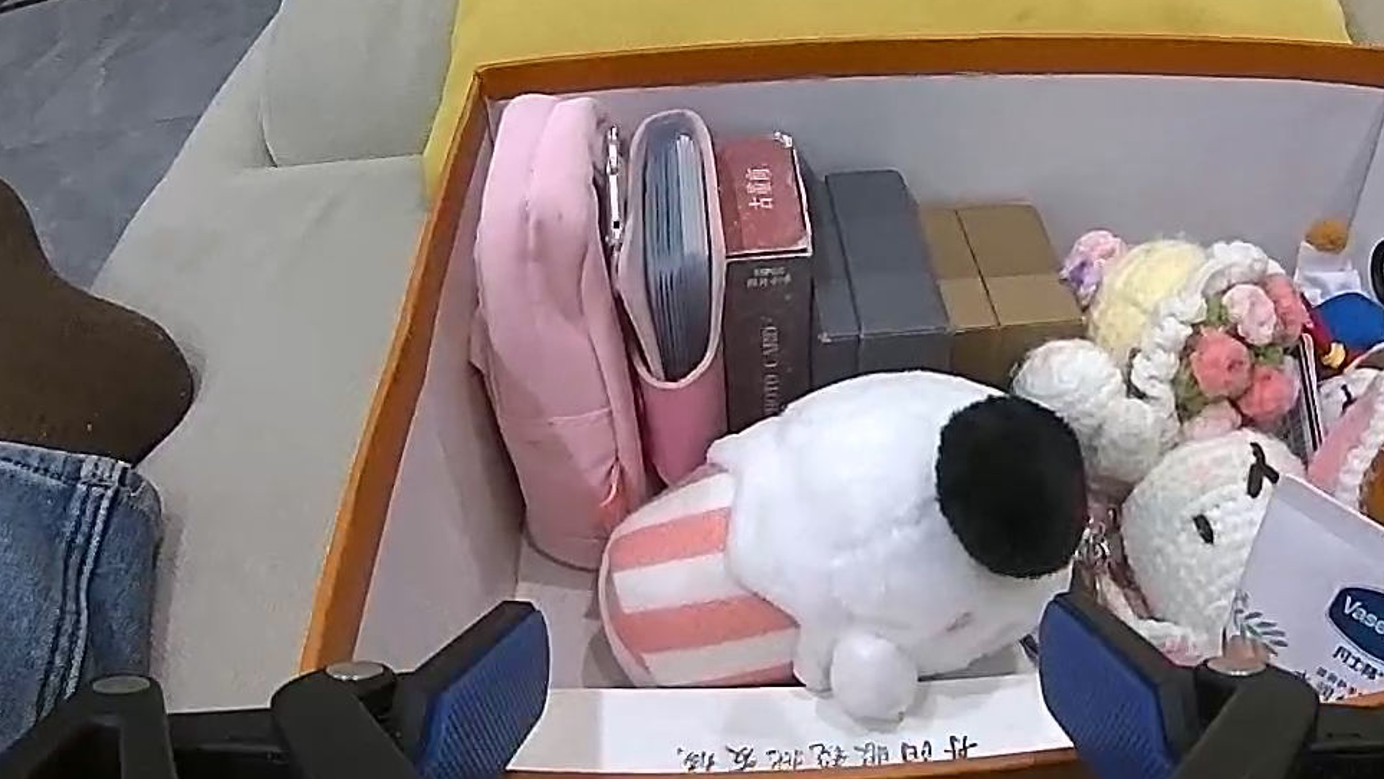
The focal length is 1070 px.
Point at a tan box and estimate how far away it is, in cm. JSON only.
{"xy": [1005, 283], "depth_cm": 27.2}
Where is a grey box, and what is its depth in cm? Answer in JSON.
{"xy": [875, 276], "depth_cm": 26.0}
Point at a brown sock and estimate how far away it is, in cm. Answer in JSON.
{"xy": [20, 341], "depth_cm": 30.3}
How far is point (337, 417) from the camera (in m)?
0.355
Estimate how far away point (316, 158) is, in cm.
49.2
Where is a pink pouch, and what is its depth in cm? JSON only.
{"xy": [545, 326], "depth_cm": 21.3}
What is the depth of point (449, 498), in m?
0.210
